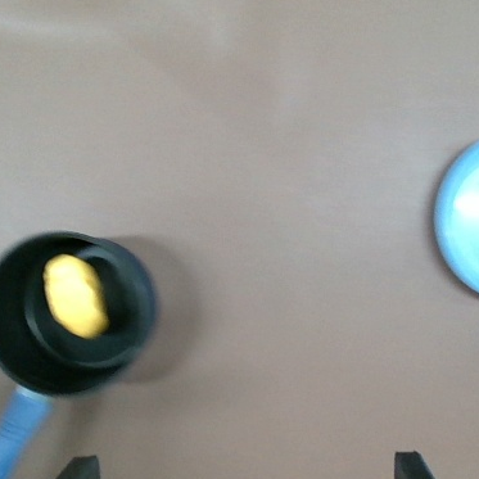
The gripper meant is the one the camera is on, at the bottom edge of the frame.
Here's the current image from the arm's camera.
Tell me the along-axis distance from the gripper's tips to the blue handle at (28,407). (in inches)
13.4 inches from the fingertips.

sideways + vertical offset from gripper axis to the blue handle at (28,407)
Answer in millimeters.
It's 249 millimeters left and 112 millimeters down in the gripper's frame.

